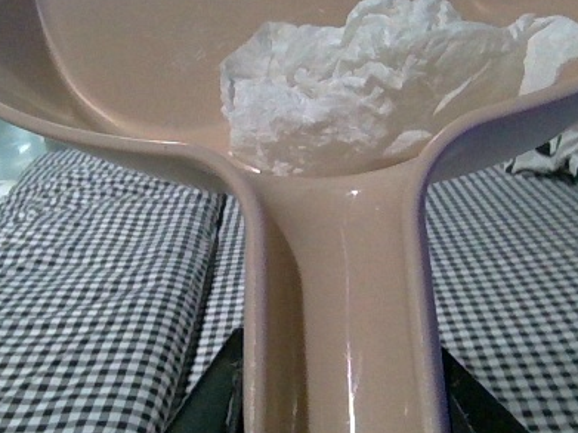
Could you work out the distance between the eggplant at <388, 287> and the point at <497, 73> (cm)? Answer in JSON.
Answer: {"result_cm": null}
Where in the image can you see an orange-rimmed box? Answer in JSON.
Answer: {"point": null}
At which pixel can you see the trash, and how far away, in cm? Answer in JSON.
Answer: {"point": [396, 79], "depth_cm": 15.2}
